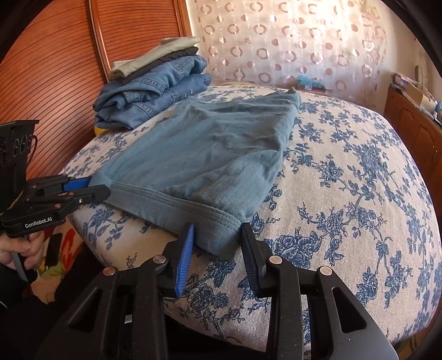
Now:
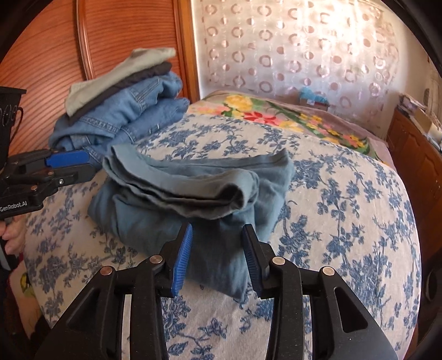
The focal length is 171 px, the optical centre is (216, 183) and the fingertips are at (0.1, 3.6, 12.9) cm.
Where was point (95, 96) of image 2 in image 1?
[146, 64]
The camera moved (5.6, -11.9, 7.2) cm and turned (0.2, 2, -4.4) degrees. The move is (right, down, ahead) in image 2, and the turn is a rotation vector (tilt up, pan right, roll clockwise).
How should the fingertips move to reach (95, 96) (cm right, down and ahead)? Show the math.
Same point in image 1: (146, 64)
Lens distortion: too large to triangulate
Depth by eye ≈ 19.4 cm
Right of the camera ≈ -19.3 cm
Down from the camera ≈ -13.8 cm
Offset = (right, down, depth) − fingertips = (-19.3, -13.8, 19.4) − (0.1, 3.6, 12.9) = (-19.4, -17.4, 6.5) cm
Is that point where the fingertips would close? no
